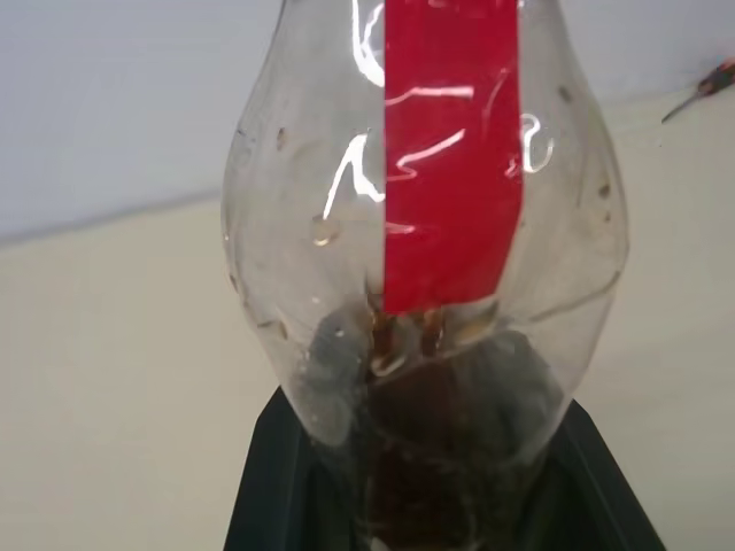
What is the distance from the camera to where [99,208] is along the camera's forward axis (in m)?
0.422

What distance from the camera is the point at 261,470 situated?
0.213 ft

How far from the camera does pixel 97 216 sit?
42.7cm

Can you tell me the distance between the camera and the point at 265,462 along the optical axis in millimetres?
66
